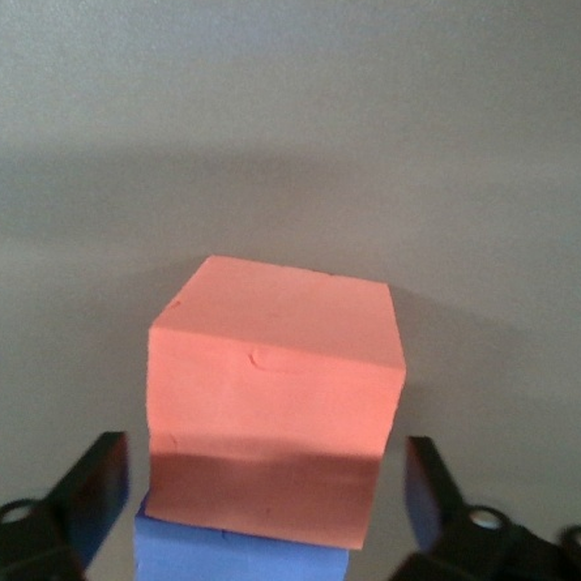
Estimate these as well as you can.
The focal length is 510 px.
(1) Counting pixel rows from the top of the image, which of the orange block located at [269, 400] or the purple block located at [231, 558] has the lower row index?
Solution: the orange block
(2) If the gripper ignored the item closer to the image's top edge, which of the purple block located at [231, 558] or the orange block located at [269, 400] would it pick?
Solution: the purple block
